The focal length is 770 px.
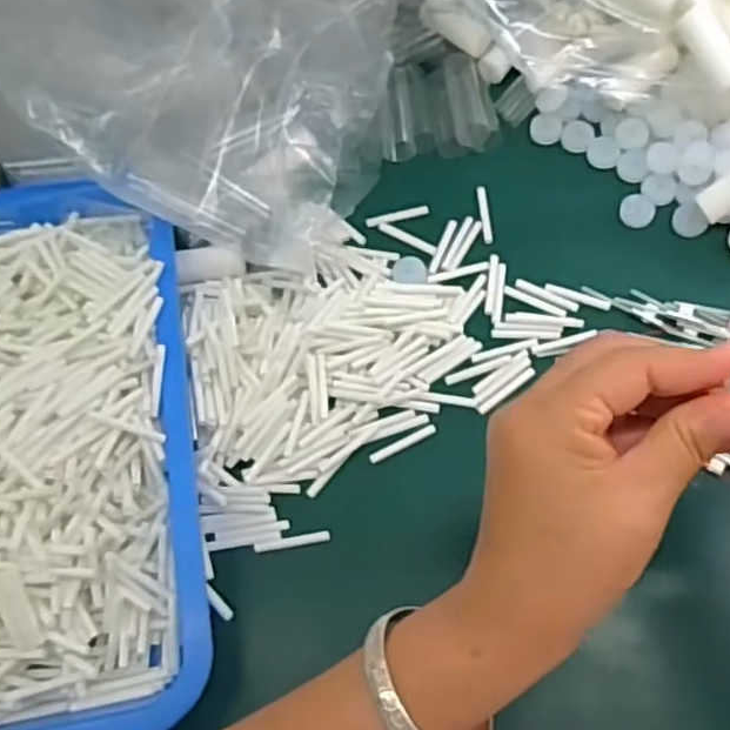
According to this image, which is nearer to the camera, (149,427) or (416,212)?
(149,427)

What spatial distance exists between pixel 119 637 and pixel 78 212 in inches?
10.01

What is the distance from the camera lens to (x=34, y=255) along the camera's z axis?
47.1cm

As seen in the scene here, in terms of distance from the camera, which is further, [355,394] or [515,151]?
[515,151]

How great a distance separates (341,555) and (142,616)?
4.15 inches

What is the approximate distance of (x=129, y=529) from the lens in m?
0.400

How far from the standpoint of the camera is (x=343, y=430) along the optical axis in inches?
17.12

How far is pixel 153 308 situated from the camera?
1.465 feet

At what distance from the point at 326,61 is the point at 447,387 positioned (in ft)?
0.686

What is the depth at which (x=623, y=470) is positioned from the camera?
0.245 m

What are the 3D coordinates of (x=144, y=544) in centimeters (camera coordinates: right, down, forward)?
(-11.3, 9.3, 40.3)

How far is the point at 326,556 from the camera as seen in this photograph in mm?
420

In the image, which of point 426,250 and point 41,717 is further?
point 426,250

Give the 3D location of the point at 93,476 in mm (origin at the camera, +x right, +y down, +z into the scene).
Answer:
(-139, 58, 405)

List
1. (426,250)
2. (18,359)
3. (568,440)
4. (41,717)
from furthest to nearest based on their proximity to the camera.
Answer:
(426,250), (18,359), (41,717), (568,440)

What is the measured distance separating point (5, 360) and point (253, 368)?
130 millimetres

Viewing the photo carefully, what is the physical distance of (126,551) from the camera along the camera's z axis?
0.398m

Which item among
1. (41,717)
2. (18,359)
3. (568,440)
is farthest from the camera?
(18,359)

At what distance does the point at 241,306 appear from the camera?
1.518 feet

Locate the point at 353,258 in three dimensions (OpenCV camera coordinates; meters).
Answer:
(-0.006, -0.065, 0.477)

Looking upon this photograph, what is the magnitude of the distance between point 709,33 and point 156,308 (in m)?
0.350

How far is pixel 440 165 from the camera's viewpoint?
51.2 cm

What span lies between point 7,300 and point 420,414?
0.240 m
